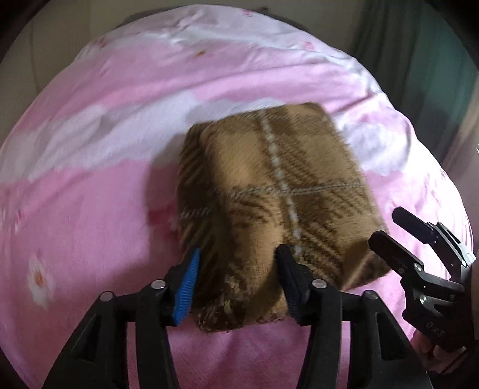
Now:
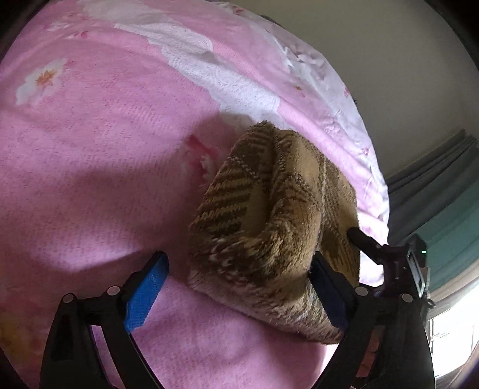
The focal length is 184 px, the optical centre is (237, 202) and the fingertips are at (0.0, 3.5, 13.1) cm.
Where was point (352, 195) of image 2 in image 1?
[319, 117]
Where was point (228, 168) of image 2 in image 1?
[183, 231]
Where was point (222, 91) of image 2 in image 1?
[139, 142]
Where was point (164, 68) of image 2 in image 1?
[85, 180]
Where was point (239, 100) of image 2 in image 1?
[158, 131]
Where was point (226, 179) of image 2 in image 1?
[187, 243]
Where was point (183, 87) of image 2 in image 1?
[110, 179]
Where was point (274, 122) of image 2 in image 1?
[199, 117]
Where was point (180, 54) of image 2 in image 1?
[86, 149]
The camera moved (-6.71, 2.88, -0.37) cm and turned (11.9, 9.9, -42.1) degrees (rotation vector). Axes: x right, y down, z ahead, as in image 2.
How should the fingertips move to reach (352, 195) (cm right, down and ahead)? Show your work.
In image 1: (319, 117)
Lens distortion: too large to triangulate
Depth ~ 20.9 cm
Right of the camera ~ 15.2 cm
Down from the camera ~ -1.0 cm
From the fingertips = (right, down, depth) - fingertips = (15.2, -1.0, 20.9) - (0.0, 3.5, 13.1) = (15.2, -4.5, 7.8) cm
If I closed now, would that point be between the fingertips? no
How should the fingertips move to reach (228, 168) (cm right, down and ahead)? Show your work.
In image 1: (183, 231)
Lens distortion: small
Corrected for the turn = (183, 231) rotated by (-11.9, -9.9, 42.1) degrees = (126, 210)
Shift in x = 126 - 228 = -102 px
Pixels from centre = 126 - 237 = -111 px
Depth = (focal length * move right - pixels from centre * move ahead) / shift = (184 * (-6.71) - (-111) * (-0.37)) / (-102) = (-1234.64 - 41.07) / (-102) = -1275.71 / (-102) = 12.5 cm
Right of the camera = (x - centre x) * depth / focal length = (228 - 237) * 12.5 / 184 = -0.6 cm
Down from the camera = (y - centre y) * depth / focal length = (168 - 202) * 12.5 / 184 = -2.3 cm
From the fingertips = (right, down, depth) - fingertips = (-0.6, -2.3, 12.5) - (0.0, 3.5, 13.1) = (-0.6, -5.8, -0.6) cm
If I closed now, would that point be between the fingertips? no
